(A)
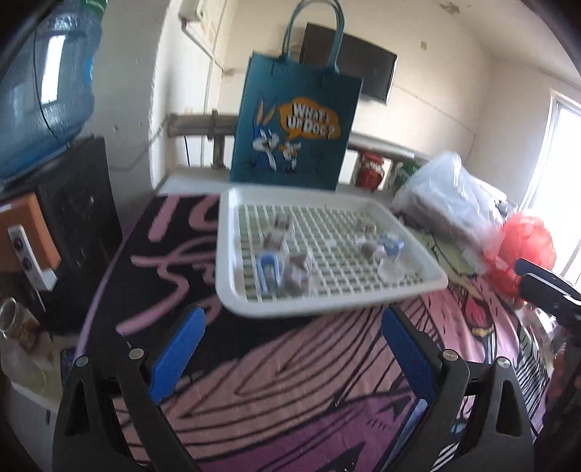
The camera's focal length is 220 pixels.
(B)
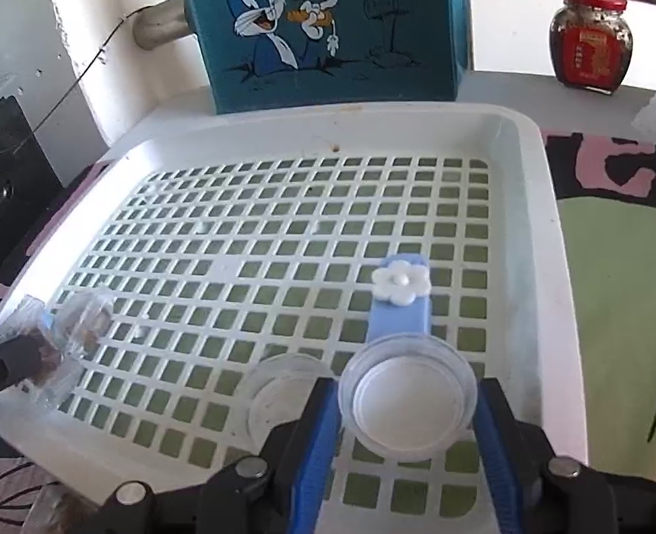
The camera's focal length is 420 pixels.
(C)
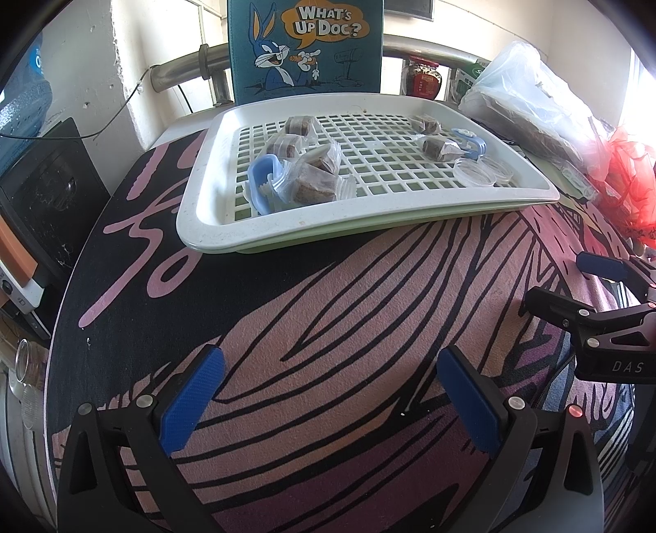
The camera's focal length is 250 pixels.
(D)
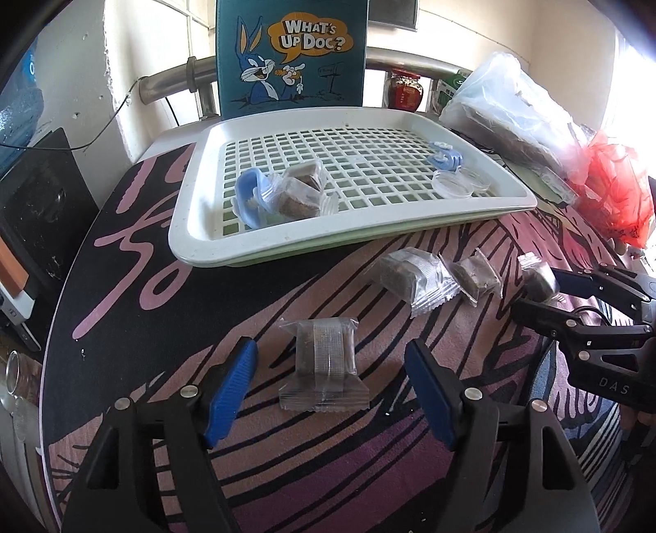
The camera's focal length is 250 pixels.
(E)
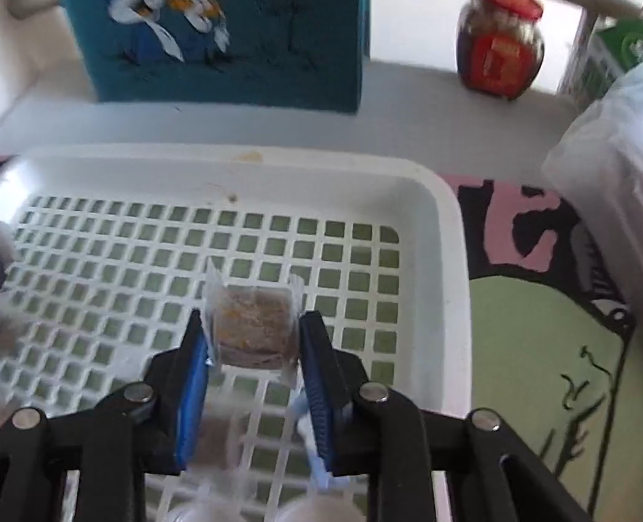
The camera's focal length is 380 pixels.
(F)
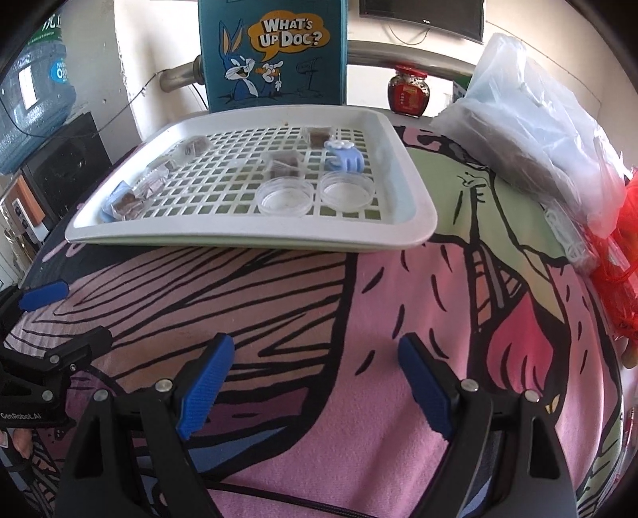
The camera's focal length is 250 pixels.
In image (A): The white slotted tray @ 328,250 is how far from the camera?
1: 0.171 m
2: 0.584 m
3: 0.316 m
3
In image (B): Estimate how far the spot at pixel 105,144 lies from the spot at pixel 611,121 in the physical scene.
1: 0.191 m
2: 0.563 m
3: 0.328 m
2
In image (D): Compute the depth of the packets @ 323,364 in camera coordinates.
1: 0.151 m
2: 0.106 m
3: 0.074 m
2
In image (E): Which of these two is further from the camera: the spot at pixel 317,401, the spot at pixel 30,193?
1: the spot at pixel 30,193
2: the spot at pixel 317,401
1
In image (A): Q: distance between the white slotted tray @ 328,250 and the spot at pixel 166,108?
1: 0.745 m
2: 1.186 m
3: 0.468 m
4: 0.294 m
3
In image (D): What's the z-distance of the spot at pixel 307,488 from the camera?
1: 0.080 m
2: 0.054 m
1
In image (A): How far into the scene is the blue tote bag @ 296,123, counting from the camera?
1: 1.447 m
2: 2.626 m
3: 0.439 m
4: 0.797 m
3
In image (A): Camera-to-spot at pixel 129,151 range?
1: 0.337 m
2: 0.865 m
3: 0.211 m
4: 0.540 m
1
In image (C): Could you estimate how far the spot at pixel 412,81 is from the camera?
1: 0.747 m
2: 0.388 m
2
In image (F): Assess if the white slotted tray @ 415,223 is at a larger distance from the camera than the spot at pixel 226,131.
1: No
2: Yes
1
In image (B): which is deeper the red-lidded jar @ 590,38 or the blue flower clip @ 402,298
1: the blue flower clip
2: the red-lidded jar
2
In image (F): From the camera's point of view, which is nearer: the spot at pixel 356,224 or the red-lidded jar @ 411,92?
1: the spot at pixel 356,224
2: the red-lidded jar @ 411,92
1
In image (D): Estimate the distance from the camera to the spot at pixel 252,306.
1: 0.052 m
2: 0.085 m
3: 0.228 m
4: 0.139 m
4
